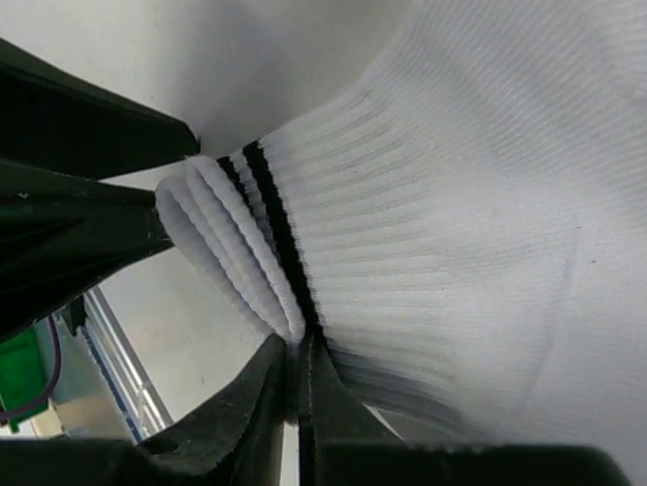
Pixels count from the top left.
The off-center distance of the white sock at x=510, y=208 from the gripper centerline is four centimetres right.
